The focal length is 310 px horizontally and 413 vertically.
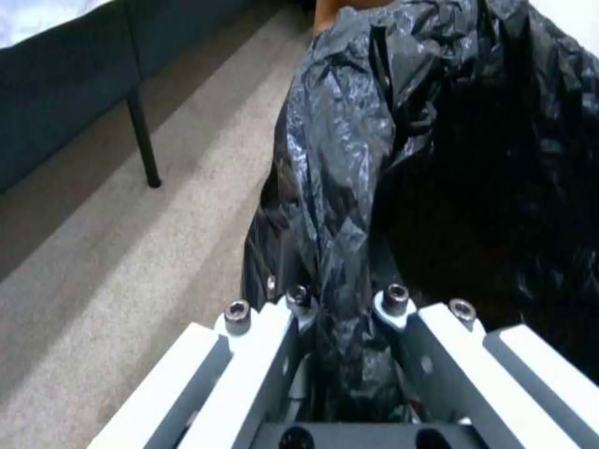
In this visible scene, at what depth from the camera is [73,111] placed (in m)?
0.434

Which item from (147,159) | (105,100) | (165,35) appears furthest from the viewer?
(147,159)

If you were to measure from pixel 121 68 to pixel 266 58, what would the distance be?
2.048 feet

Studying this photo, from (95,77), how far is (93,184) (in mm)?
277

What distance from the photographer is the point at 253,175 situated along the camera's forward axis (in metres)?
0.728

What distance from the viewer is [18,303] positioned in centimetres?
50.6

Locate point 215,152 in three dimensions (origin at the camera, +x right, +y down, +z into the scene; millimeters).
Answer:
(-206, -130, 757)

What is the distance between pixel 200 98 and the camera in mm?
872

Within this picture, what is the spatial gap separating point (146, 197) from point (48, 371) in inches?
11.68

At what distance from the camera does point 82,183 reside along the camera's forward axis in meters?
0.660

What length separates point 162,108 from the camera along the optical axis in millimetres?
832

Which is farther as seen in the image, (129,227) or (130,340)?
(129,227)

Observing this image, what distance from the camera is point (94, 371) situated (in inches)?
18.19

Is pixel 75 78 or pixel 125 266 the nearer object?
pixel 75 78

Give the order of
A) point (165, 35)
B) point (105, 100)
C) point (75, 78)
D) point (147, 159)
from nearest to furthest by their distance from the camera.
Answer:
1. point (75, 78)
2. point (105, 100)
3. point (165, 35)
4. point (147, 159)

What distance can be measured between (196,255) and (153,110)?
410 millimetres

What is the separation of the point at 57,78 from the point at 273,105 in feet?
1.857

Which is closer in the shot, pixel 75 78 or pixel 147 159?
pixel 75 78

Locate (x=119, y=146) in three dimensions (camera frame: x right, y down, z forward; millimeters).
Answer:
(-435, -139, 735)

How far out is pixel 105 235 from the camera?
1.952 feet

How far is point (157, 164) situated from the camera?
0.716m

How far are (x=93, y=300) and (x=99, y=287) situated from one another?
20mm

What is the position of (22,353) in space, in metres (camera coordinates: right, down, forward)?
(-0.427, 0.152, 0.466)
